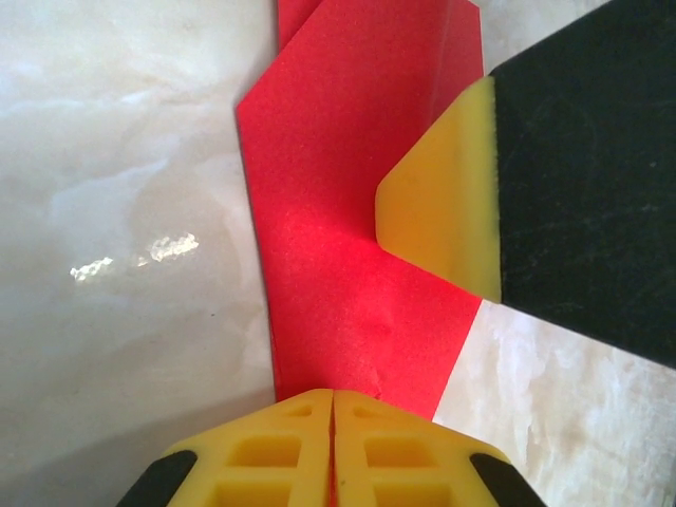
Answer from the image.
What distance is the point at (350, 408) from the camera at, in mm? 79 mm.
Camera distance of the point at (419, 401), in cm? 12.0 cm.
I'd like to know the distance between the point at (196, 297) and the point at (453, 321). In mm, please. 84 mm.
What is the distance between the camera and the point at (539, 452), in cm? 17.2 cm.
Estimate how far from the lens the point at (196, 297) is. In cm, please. 8.1 cm.
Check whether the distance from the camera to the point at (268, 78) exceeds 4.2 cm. Yes.
